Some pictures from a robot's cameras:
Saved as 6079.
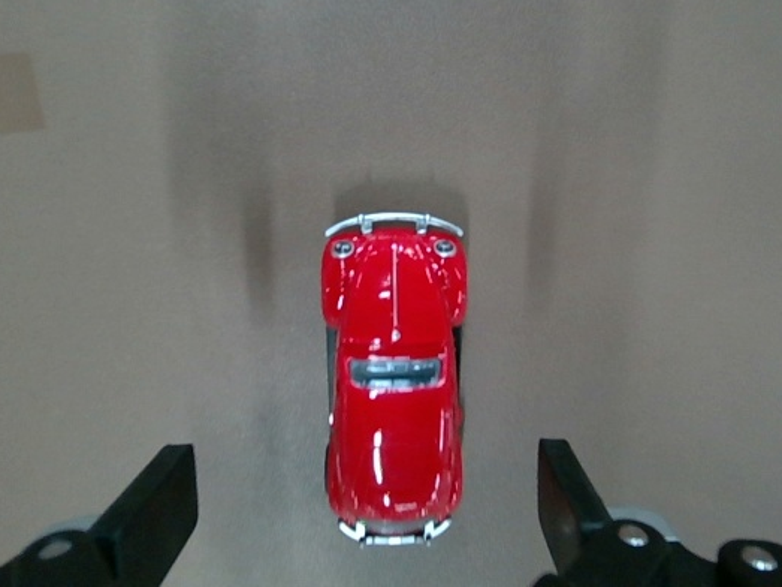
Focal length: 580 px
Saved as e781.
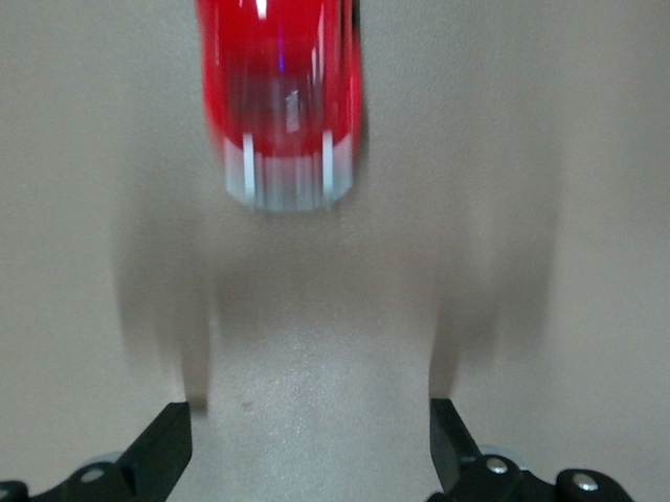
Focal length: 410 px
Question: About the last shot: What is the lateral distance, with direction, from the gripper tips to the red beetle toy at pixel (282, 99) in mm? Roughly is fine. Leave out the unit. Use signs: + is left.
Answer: 6

